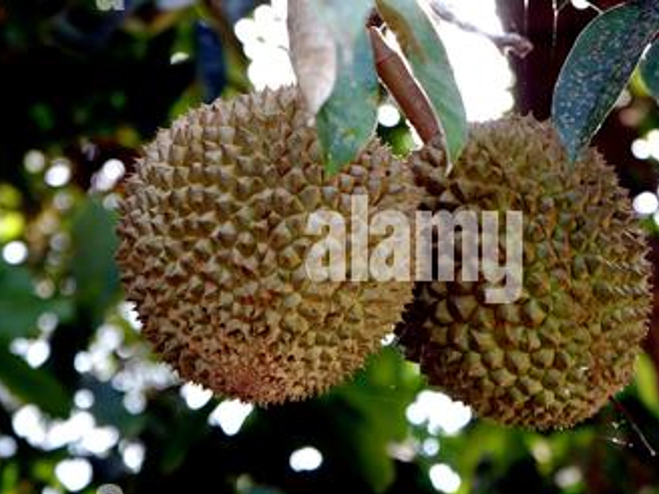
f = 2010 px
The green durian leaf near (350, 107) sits 1.16 m from the camera.
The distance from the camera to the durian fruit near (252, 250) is 1.32 m.
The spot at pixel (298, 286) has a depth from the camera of 1.31 m.
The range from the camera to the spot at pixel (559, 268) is 1.41 m.
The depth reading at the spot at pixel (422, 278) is 1.41 m.
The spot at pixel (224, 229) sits 1.32 m from the camera.
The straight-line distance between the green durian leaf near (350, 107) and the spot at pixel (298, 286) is 0.19 m.
